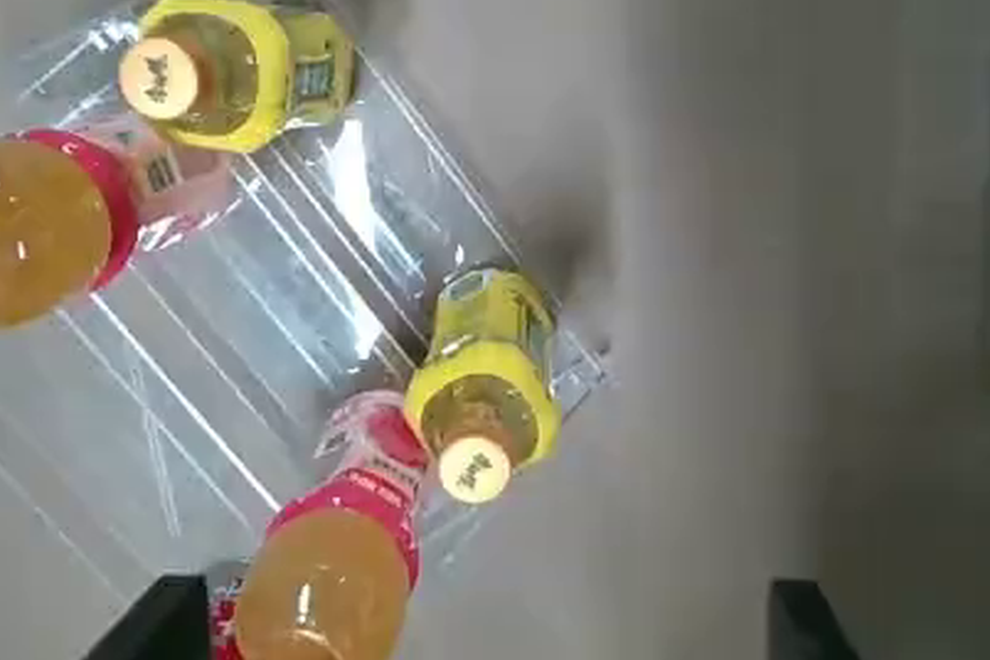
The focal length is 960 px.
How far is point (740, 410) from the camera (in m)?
0.60
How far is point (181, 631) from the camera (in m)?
0.13
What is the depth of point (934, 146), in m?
0.56
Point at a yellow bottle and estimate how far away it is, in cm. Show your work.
Position in the image: (227, 72)
Endpoints: (224, 148), (248, 2)
Size in pixels = √((248 − 224)² + (148 − 2)²) = 148 px
Real size ≈ 5.9 cm
Depth = focal length × real size / size in pixels = 960 × 5.9 / 148 = 38.3 cm
